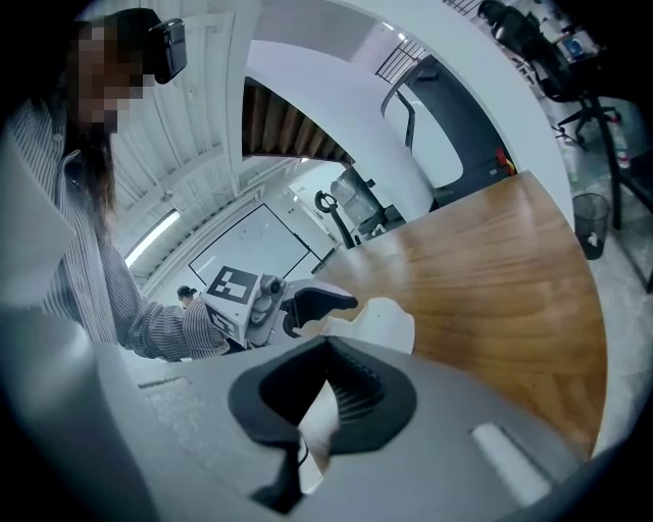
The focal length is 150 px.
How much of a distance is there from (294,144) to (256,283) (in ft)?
9.898

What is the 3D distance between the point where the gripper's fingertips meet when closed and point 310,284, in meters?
0.131

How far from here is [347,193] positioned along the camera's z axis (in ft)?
7.732

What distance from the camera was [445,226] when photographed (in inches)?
12.14

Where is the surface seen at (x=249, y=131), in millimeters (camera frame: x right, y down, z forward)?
(-1131, -1877, 1705)

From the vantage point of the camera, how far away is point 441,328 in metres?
0.159

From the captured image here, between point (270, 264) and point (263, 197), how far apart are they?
8.031 feet

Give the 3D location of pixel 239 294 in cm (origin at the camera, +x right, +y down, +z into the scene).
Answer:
(-10.3, 4.0, 16.3)

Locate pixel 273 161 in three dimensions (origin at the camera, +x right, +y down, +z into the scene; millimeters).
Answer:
(-1155, -2134, 2909)

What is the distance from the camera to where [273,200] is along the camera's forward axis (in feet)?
11.466

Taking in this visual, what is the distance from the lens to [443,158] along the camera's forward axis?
0.806 m

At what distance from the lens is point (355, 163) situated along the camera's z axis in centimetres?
178.9

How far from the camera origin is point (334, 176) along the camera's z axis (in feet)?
13.109

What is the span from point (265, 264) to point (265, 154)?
75.72 inches

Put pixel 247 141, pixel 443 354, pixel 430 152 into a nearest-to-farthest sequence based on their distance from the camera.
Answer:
pixel 443 354 → pixel 430 152 → pixel 247 141

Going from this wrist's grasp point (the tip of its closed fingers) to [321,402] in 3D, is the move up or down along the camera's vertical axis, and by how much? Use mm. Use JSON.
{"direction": "down", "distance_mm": 176}

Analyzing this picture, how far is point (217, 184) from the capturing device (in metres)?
2.279

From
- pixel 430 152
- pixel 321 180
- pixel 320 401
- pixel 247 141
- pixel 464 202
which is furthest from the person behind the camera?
pixel 321 180

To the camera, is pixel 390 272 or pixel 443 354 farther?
pixel 390 272

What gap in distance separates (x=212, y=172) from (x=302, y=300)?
9.697 feet

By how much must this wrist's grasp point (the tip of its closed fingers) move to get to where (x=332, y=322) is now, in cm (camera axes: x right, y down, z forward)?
(1.5, 5.7, 15.1)

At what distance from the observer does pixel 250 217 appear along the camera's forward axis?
1.744m

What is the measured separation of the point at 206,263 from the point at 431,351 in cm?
193.2

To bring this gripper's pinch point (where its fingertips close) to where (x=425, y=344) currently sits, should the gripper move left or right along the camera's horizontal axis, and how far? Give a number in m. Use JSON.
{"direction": "right", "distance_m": 0.132}

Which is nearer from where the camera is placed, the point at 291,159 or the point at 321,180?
the point at 291,159

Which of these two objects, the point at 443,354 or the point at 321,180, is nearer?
the point at 443,354

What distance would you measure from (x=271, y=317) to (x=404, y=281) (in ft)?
0.839
